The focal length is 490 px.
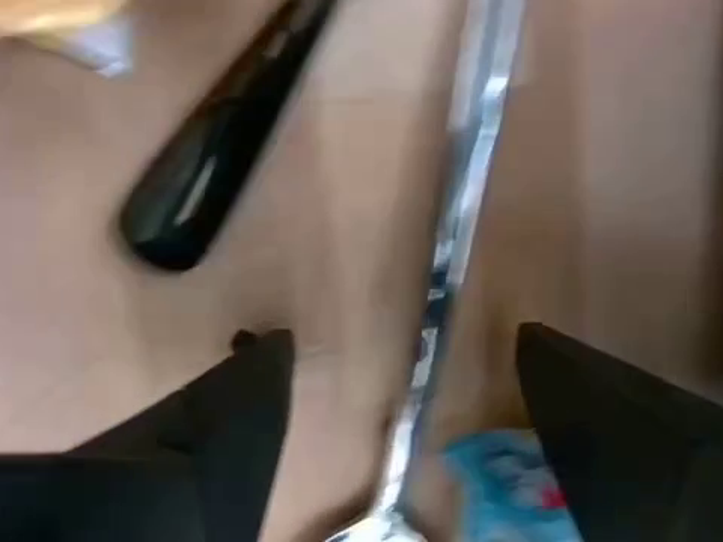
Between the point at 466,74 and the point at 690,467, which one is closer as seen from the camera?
the point at 690,467

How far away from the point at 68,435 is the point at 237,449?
0.059 metres

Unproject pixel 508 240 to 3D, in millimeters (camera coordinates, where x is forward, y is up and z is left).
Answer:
(108, 7, -32)

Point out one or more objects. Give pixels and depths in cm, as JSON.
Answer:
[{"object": "black spoon handle", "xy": [216, 151], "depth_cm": 9.5}]

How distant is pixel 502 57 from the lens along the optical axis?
98mm

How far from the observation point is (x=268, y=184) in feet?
0.327

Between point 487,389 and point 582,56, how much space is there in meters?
0.076

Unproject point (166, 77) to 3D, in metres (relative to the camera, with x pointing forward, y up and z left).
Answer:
(0.093, 0.037, 0.037)

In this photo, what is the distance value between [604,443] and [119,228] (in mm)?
98

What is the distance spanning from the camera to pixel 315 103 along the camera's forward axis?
0.317 feet

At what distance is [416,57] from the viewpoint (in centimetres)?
9.6

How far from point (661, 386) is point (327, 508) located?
8.1cm

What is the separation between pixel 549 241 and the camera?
0.357 feet

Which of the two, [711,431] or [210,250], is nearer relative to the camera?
[711,431]

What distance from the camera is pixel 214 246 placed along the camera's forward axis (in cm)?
10.1

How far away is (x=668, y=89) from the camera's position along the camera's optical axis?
0.103 m

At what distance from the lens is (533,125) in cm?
10.2

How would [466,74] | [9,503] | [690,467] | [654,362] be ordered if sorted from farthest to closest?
1. [654,362]
2. [466,74]
3. [690,467]
4. [9,503]
